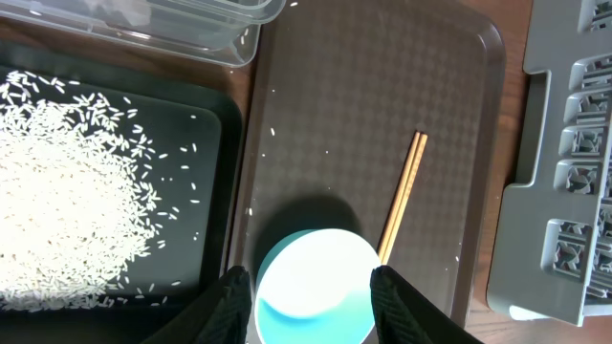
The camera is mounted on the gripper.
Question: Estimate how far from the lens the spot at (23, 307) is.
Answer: roughly 21.7cm

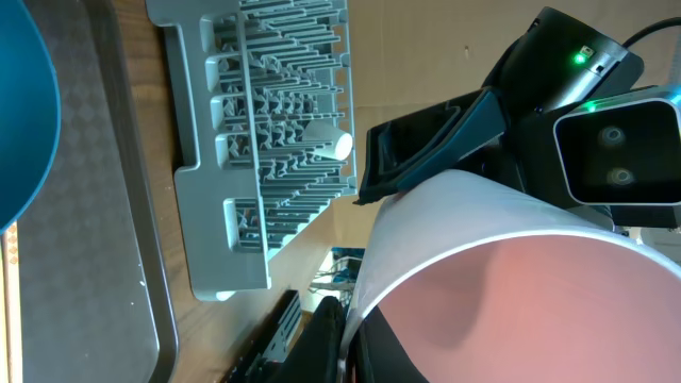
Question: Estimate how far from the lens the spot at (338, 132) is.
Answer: roughly 70.4cm

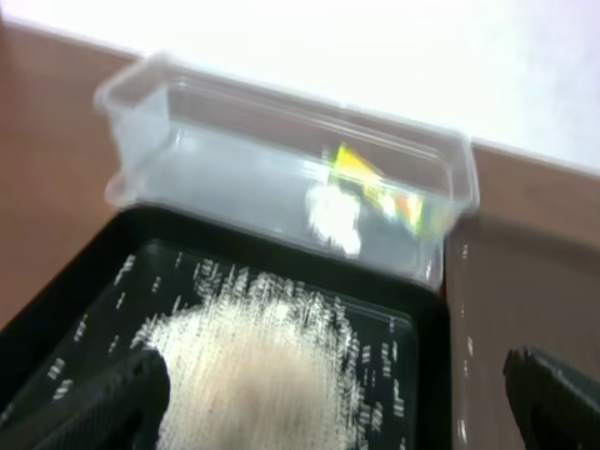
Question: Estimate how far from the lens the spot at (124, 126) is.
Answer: roughly 33.6cm

